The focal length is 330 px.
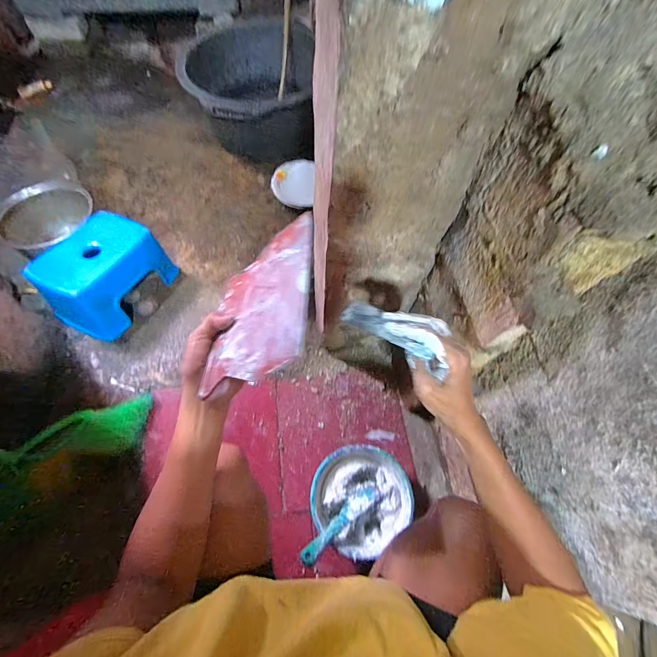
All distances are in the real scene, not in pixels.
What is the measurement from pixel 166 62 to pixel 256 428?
1.83 metres

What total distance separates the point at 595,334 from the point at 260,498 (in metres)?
0.43

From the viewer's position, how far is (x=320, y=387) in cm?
83.2

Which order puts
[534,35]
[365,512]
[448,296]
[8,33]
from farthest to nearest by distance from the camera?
[8,33] → [365,512] → [448,296] → [534,35]

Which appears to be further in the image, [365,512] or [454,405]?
[365,512]

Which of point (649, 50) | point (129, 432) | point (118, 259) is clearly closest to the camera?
point (649, 50)

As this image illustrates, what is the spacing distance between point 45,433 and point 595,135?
0.89m

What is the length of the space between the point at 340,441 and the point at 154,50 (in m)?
1.97

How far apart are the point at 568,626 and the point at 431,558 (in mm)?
156

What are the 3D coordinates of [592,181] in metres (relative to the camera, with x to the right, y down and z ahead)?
(0.211, -0.117, 0.269)

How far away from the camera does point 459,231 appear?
459 millimetres

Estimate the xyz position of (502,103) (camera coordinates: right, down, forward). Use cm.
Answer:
(16.7, -21.6, 32.4)

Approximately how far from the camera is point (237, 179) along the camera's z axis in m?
1.21

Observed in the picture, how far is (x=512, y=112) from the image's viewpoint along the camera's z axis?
0.33 metres

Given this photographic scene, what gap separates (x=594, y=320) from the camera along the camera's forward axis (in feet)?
1.08

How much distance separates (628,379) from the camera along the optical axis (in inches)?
11.79

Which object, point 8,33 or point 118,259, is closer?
point 118,259

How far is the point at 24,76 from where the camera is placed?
148.7 centimetres

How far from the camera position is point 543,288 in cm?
33.6

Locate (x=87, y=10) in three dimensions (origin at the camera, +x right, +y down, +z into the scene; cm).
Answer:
(-103.0, -136.2, 143.4)

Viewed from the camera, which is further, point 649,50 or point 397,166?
point 397,166

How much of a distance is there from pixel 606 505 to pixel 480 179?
37.3 cm

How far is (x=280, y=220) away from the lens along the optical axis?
1145 mm
